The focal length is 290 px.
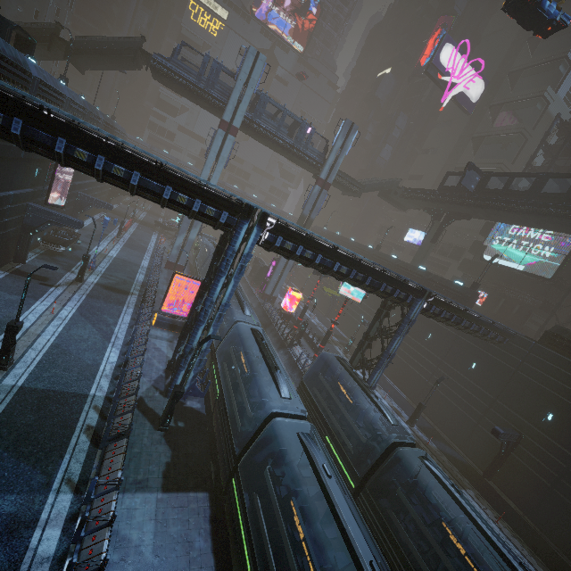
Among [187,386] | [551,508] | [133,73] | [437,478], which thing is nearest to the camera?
[437,478]

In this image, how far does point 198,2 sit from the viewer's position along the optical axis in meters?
78.8

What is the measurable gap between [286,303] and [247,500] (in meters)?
36.7

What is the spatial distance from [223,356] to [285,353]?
12.0m

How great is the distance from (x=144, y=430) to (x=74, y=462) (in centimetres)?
304

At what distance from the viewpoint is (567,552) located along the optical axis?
64.2 ft

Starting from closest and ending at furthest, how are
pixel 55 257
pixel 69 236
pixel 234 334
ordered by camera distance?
pixel 234 334, pixel 55 257, pixel 69 236

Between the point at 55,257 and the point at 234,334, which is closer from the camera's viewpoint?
the point at 234,334

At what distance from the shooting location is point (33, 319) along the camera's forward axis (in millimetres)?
17672

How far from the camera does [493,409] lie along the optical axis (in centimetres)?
2561

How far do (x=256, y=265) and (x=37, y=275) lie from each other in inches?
1325

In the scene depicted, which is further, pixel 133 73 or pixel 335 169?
pixel 133 73

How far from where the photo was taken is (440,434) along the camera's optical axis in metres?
27.9

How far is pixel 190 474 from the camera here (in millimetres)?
13031

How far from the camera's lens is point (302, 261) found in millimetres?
16672

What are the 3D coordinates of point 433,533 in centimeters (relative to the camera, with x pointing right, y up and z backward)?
(611, -1028, -1181)

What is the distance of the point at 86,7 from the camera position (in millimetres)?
60469

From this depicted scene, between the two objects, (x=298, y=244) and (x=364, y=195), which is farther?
(x=364, y=195)

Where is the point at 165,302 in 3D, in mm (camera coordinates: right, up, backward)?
(-11670, -1692, -27766)

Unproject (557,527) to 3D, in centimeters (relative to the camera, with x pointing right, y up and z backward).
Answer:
(1934, -1725, -2033)

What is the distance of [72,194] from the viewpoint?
3072 cm

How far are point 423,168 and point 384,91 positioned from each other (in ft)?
107

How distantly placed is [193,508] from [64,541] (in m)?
4.30
